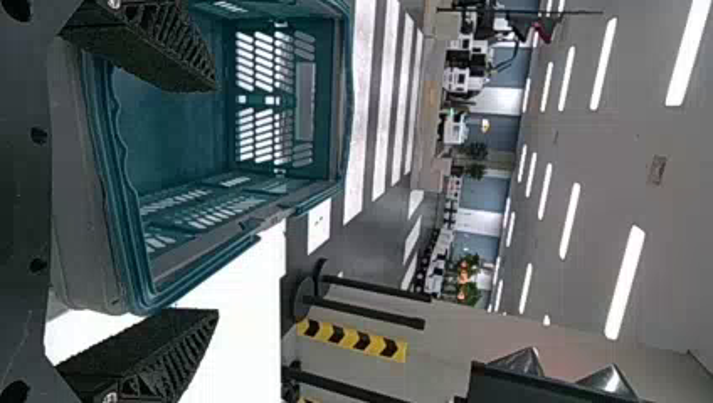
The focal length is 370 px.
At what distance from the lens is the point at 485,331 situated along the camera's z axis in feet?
8.88

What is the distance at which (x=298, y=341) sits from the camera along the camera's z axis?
104.31 inches

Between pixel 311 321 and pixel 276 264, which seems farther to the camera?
pixel 311 321

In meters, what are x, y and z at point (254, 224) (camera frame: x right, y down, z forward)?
(-0.080, 0.019, 0.288)

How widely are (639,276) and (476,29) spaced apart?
723.1 centimetres

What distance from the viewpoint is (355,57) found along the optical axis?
9.872 feet

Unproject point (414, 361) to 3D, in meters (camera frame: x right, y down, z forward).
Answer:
(0.384, 1.078, 2.412)

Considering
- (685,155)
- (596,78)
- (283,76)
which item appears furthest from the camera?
(596,78)

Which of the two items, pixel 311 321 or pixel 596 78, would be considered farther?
pixel 596 78

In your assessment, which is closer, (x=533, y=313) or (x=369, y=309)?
(x=369, y=309)

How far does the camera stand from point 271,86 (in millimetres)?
440

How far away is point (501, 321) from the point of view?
286.0 cm

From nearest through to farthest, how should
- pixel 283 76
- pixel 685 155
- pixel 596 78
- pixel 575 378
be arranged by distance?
pixel 283 76 < pixel 575 378 < pixel 685 155 < pixel 596 78

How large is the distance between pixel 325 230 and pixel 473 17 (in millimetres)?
7146

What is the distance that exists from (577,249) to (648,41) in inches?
109.92

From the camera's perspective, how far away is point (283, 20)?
0.42 m

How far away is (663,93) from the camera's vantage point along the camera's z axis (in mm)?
3452

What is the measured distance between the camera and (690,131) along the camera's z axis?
292.7 centimetres

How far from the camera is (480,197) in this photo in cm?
1321.3

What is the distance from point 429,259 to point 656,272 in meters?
6.96

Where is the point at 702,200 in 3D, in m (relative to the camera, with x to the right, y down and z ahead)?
(2.532, 0.005, 2.651)

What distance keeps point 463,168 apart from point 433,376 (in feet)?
38.44

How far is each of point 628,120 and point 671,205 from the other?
154.0 centimetres
